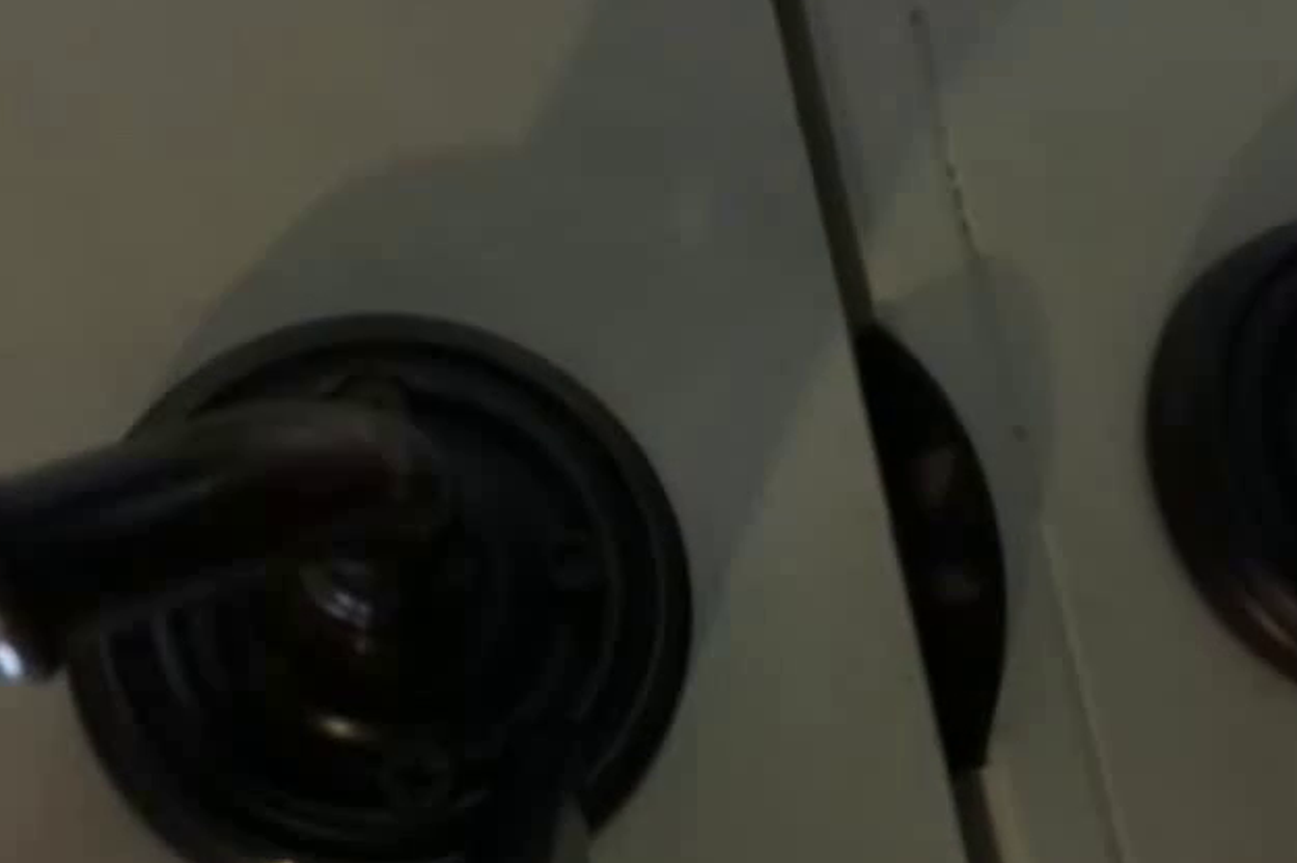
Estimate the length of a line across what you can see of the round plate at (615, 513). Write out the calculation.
Physical size ≈ 6.7 cm
Edges: (72, 681), (672, 508)
Size in the image = √((672 - 72)² + (681 - 508)²) = 624 px
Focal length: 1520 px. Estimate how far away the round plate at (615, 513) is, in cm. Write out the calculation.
Depth = focal length × physical size / size in the image = 1520 × 6.7 / 624 = 16.3 cm
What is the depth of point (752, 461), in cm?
18.8
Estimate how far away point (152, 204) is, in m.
0.180
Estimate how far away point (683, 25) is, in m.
0.202
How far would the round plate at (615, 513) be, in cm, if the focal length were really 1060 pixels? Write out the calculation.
Depth = focal length × physical size / size in the image = 1060 × 6.7 / 624 = 11.4 cm
